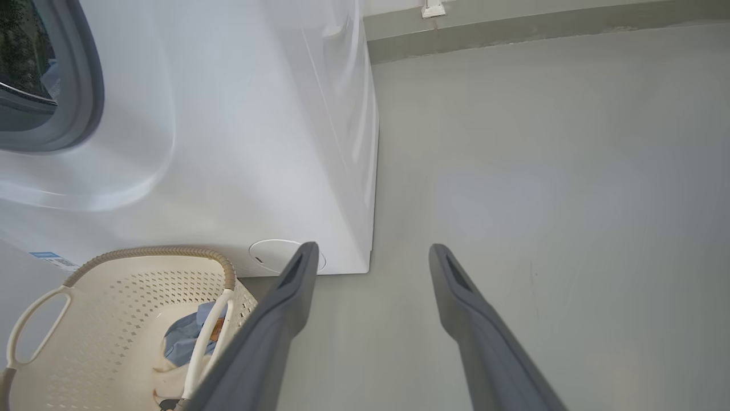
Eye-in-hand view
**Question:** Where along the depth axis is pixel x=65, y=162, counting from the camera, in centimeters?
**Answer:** About 28.4 centimeters.

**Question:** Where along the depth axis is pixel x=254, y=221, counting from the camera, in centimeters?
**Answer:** About 31.9 centimeters.

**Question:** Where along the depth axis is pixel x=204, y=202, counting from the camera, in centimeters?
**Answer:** About 29.4 centimeters.

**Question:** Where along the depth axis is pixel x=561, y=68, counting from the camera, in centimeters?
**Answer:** About 65.4 centimeters.

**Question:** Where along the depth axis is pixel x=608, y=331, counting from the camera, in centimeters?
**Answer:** About 32.4 centimeters.

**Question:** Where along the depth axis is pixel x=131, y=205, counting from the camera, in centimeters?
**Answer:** About 30.7 centimeters.

